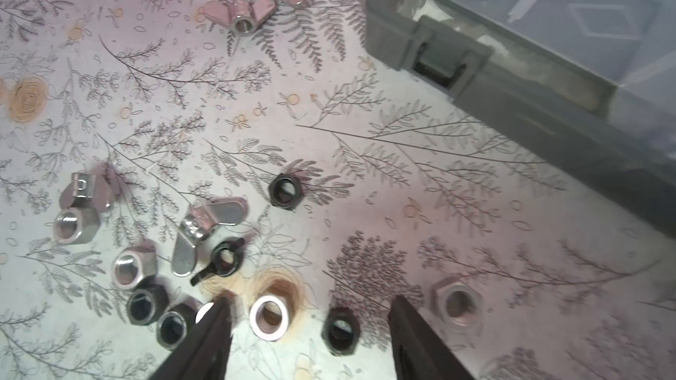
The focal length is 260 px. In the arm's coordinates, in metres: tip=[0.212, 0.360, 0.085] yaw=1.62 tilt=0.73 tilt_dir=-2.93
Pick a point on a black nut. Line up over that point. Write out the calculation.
Black nut: pixel (339, 333)
Going straight down, the gripper lands at: (325, 279)
Offset right in the picture ≈ 0.010 m
Offset up in the picture ≈ -0.026 m
Picture right, in the arm's axes = (cos(yaw), sin(yaw)) = (cos(1.62), sin(1.62)) = (-0.049, 0.999)
Picture up, in the arm's axes = (-sin(yaw), cos(yaw)) = (-0.999, -0.049)
Move = offset right · picture right + offset up · picture up = 0.010 · (-0.049, 0.999) + (-0.026) · (-0.999, -0.049) = (0.025, 0.011) m
Goal = tip + move = (0.212, 0.360) + (0.025, 0.011) = (0.237, 0.371) m
Length of the move = √(0.025² + 0.011²) = 0.027 m
Lined up to begin with (within 0.02 m)? 0.027 ≥ 0.02, so no
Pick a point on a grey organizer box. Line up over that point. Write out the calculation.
Grey organizer box: pixel (543, 27)
Going straight down, the gripper lands at: (325, 279)
Offset right in the picture ≈ 0.138 m
Offset up in the picture ≈ 0.139 m
Picture right, in the arm's axes = (cos(yaw), sin(yaw)) = (cos(1.62), sin(1.62)) = (-0.049, 0.999)
Picture up, in the arm's axes = (-sin(yaw), cos(yaw)) = (-0.999, -0.049)
Move = offset right · picture right + offset up · picture up = 0.138 · (-0.049, 0.999) + 0.139 · (-0.999, -0.049) = (-0.146, 0.131) m
Goal = tip + move = (0.212, 0.360) + (-0.146, 0.131) = (0.066, 0.491) m
Length of the move = √((-0.146)² + 0.131²) = 0.196 m
Lined up to begin with (within 0.02 m)? 0.196 ≥ 0.02, so no
